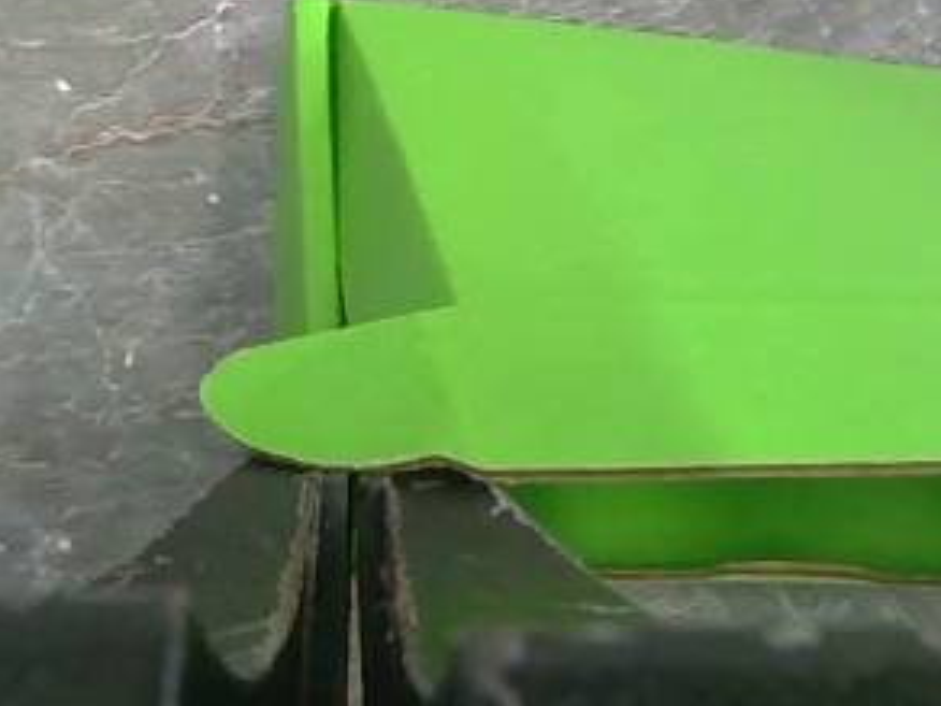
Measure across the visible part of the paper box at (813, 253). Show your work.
Actual size: about 7.8 cm
Endpoints: (774, 567), (838, 59)
Size in pixels = sqrt((838 - 774)^2 + (567 - 59)^2) = 512 px
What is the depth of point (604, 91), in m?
0.172
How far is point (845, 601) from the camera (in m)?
0.180
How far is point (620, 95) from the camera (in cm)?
17.2
